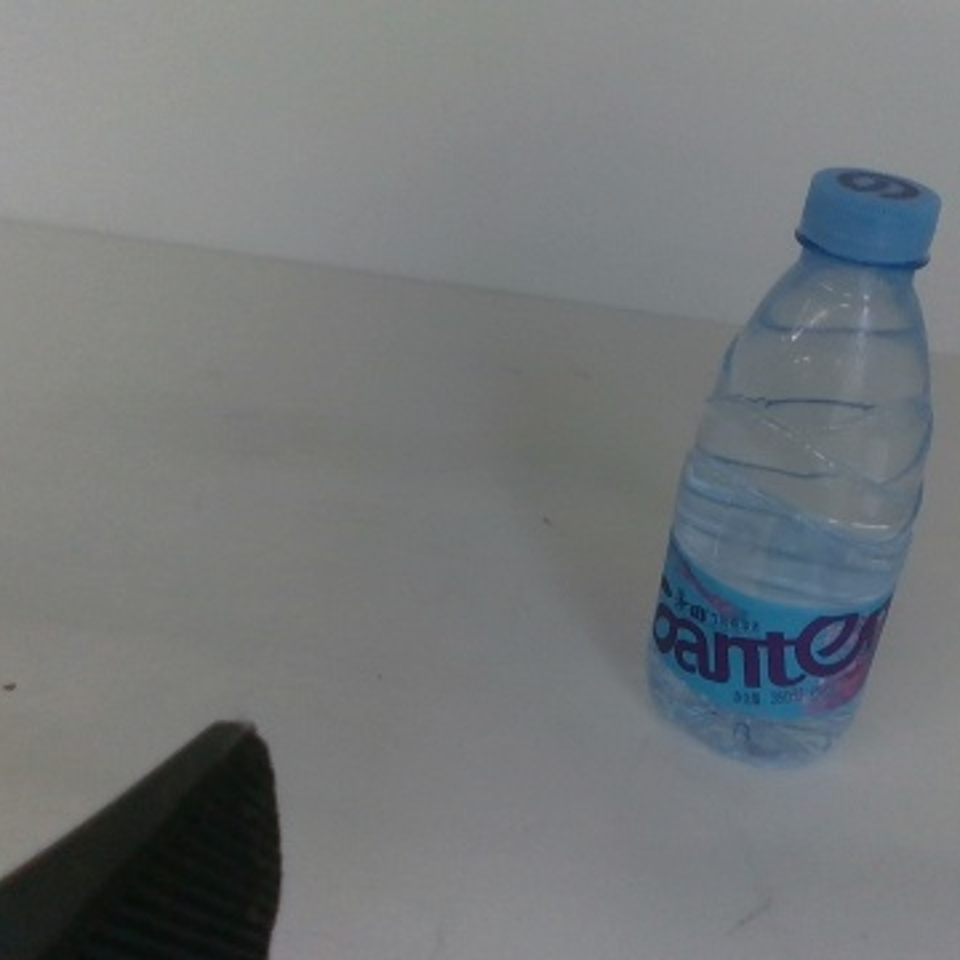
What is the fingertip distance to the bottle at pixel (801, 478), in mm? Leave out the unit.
192
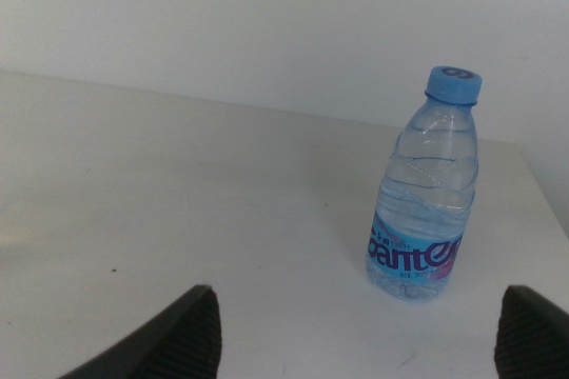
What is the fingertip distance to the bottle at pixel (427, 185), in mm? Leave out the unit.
192
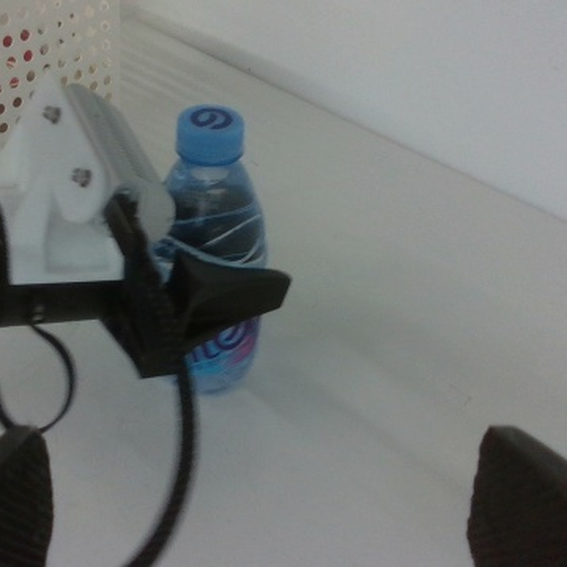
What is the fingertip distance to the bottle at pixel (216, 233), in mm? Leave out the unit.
221
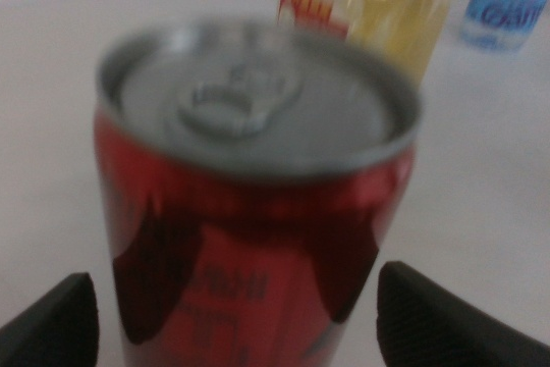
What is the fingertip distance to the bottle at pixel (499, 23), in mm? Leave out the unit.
444
